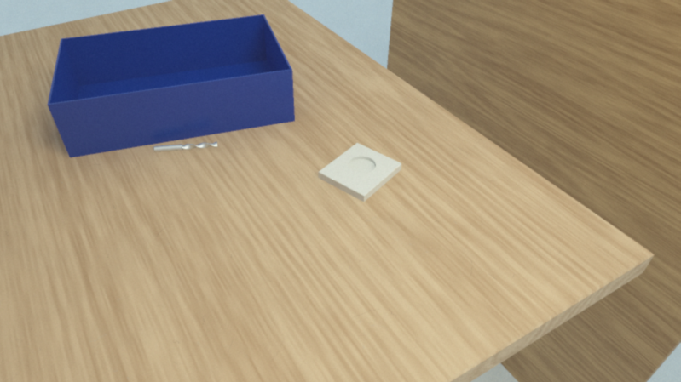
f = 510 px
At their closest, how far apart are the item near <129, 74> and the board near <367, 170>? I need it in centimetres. 9.5
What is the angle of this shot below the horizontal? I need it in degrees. 41
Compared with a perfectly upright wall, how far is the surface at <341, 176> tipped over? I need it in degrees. 90
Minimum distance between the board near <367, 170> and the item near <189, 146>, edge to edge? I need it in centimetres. 13.2
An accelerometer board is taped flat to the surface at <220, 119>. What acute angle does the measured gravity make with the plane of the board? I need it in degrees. 0
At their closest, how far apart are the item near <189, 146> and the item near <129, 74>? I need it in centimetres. 1.2
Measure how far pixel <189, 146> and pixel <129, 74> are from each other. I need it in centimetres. 20.0
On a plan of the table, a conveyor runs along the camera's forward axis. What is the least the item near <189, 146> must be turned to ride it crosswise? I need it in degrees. 9
